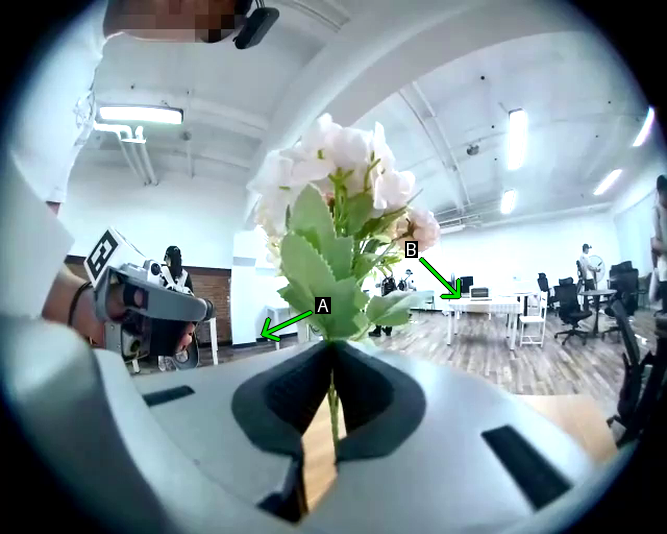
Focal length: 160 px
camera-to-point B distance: 3.83m
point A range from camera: 2.75m
